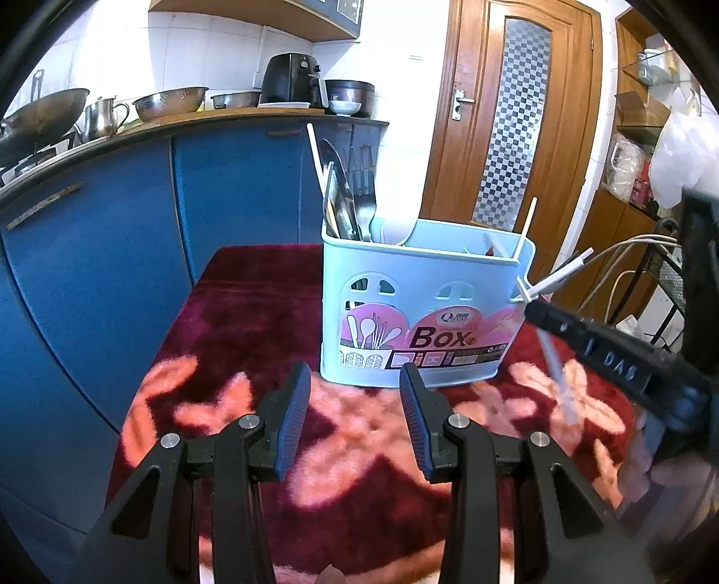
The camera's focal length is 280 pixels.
- At what distance from the camera does the black air fryer at (292,83) appear? No need to be exact.
- 827 mm.
- What's farther from the viewpoint: the maroon floral cloth at (252,314) or the wooden door at (516,112)?
- The wooden door.
- how far away is the spot at pixel (400,234) from the camera in this shot
No need to be exact.
- 224 mm.
- between the light blue utensil caddy at (417,314) and the steel colander at (170,101) which is further from camera
- The steel colander.
- The spot at pixel (486,325) is how far from the camera? No need to be exact.
- 216 mm.
